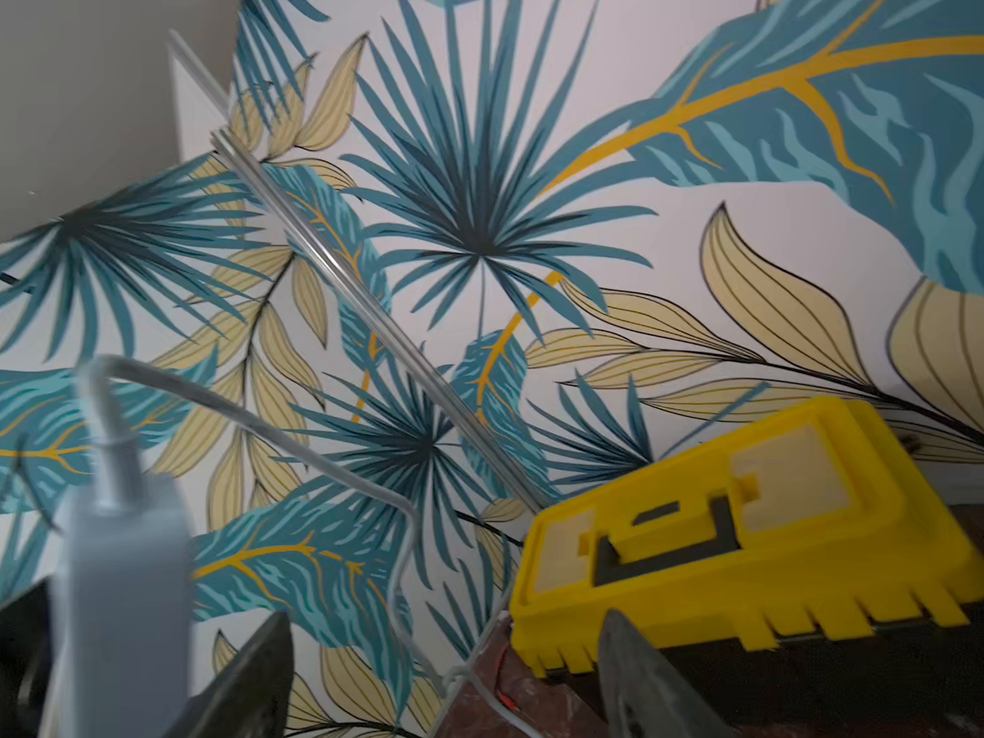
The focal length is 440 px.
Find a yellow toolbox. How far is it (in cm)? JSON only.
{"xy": [791, 530], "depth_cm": 31.0}
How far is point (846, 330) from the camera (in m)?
0.42
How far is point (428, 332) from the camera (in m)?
0.83
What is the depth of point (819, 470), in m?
0.33
